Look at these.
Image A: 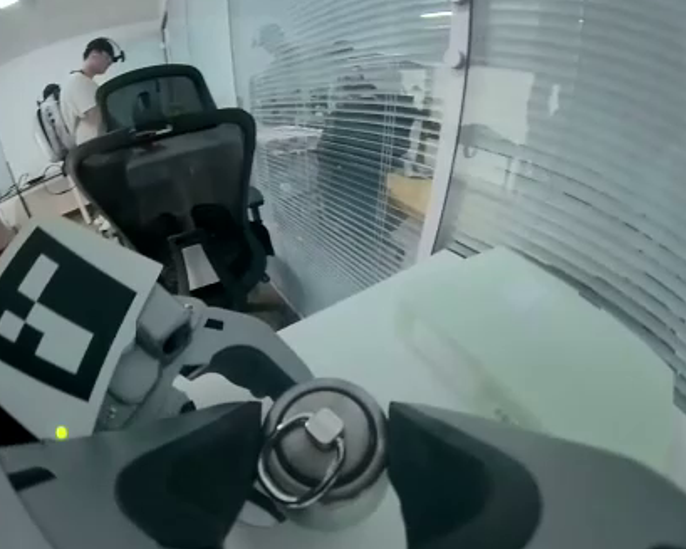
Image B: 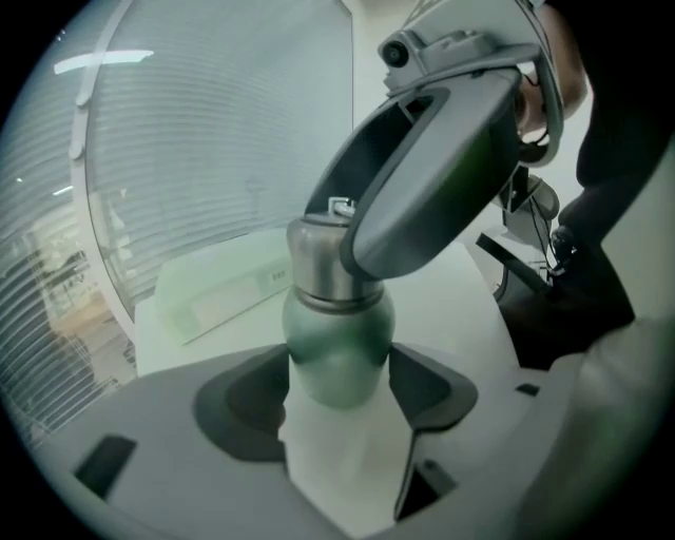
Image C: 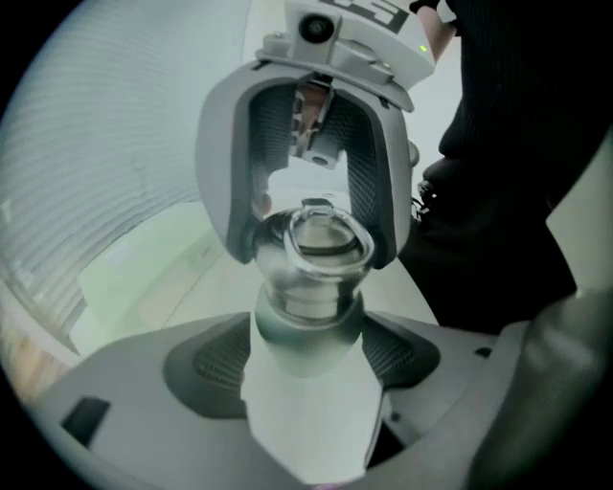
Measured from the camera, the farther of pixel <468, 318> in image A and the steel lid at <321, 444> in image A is pixel <468, 318> in image A.
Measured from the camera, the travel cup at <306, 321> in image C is 0.052 m away.
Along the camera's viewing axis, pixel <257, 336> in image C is 0.134 m out.
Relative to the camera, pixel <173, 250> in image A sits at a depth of 0.652 m.
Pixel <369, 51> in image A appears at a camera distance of 0.422 m.
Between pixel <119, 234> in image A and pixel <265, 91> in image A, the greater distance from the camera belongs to pixel <265, 91> in image A.
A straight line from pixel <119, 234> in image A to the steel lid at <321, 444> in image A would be 0.834 m long.
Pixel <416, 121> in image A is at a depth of 0.430 m.
